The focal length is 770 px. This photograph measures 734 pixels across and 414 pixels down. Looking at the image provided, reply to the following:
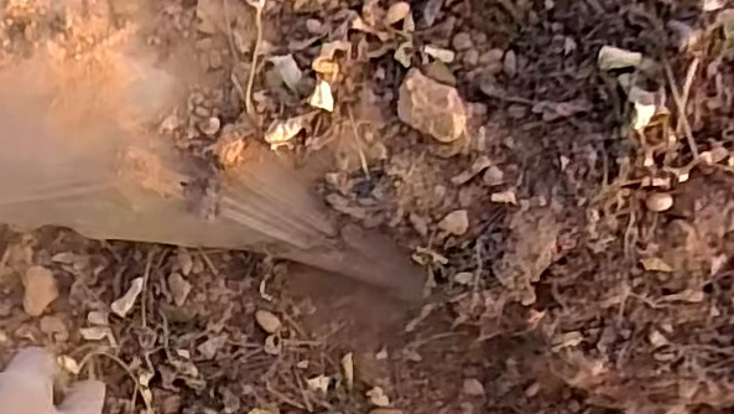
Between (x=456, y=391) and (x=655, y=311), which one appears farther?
(x=456, y=391)

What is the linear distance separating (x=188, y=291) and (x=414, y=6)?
0.229 m

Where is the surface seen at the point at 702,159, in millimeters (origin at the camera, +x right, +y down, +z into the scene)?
(148, -18, 387)

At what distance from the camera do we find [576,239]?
0.377m

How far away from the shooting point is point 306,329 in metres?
0.501

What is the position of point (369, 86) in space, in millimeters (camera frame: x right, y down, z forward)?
(-1, -56, 386)

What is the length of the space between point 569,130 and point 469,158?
0.045m

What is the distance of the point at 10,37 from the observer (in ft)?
1.260

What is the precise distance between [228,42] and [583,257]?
7.76 inches

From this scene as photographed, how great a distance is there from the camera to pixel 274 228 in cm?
42.8

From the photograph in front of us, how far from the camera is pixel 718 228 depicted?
0.395 metres

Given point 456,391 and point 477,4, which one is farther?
point 456,391

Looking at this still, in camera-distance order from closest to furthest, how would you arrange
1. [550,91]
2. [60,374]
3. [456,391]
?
[550,91] < [60,374] < [456,391]

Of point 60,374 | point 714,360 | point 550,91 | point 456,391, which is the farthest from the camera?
point 456,391

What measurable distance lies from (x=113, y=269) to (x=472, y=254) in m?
0.251

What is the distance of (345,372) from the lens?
0.523 m

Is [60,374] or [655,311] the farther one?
[60,374]

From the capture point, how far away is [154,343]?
0.500 meters

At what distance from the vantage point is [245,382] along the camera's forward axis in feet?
1.653

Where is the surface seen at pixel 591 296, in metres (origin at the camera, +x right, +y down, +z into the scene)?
(0.109, 0.047, 0.408)

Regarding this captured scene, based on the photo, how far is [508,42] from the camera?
39.4cm

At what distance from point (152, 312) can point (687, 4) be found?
33.9 centimetres

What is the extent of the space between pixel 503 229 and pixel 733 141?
0.107 meters
